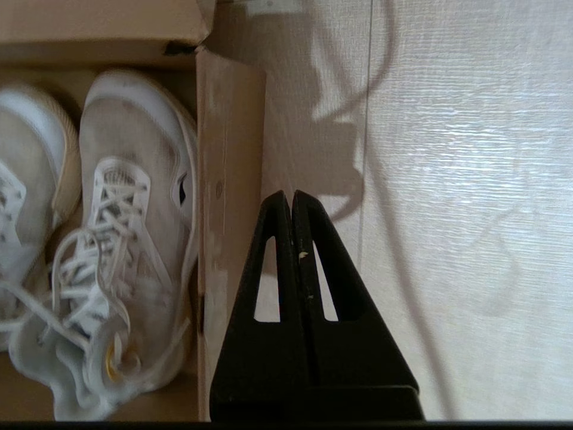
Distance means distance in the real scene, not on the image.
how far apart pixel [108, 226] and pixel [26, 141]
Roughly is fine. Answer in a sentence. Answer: Taking depth into account, pixel [108, 226] and pixel [26, 141] are 4 inches apart.
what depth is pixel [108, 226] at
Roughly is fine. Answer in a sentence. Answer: Along the camera's viewing axis, pixel [108, 226] is 11 inches out.
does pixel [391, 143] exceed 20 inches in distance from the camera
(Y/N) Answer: N
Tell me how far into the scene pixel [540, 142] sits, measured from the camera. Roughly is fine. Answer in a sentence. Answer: From where the picture was taken, pixel [540, 142] is about 11 inches away.
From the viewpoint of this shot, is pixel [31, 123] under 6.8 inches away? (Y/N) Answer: N
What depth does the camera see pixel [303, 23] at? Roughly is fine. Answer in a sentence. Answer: From where the picture was taken, pixel [303, 23] is about 11 inches away.
